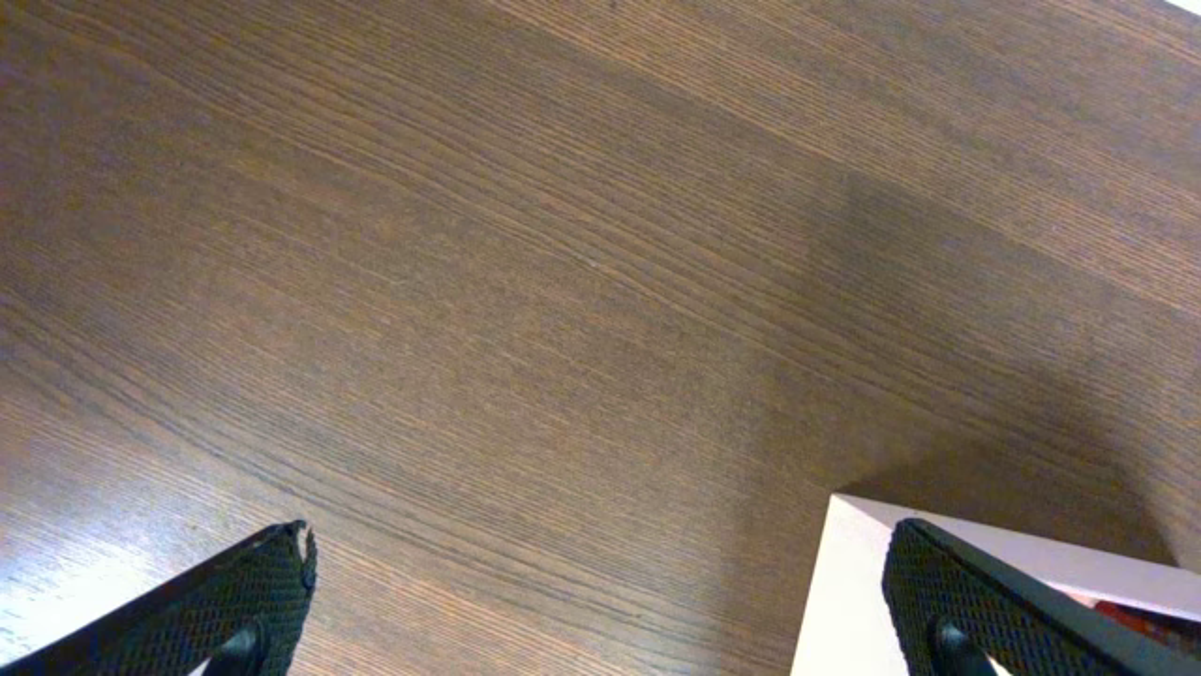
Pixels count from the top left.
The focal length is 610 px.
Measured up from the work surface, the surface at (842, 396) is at 0.0 cm.
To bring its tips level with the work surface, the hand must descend 21.5 cm.
